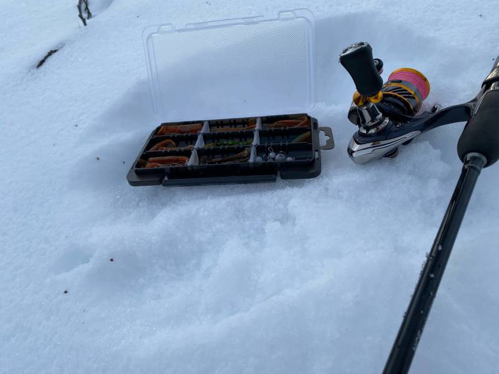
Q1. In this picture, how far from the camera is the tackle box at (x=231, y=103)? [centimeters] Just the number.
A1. 54.0

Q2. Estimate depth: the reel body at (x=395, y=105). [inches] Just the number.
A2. 16.9

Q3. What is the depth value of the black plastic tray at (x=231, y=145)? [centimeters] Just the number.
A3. 49.6

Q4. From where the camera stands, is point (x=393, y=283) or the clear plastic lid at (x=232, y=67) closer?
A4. point (x=393, y=283)

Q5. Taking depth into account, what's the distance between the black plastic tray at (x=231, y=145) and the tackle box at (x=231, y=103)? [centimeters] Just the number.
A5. 6.4

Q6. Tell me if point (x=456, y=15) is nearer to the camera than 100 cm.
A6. Yes

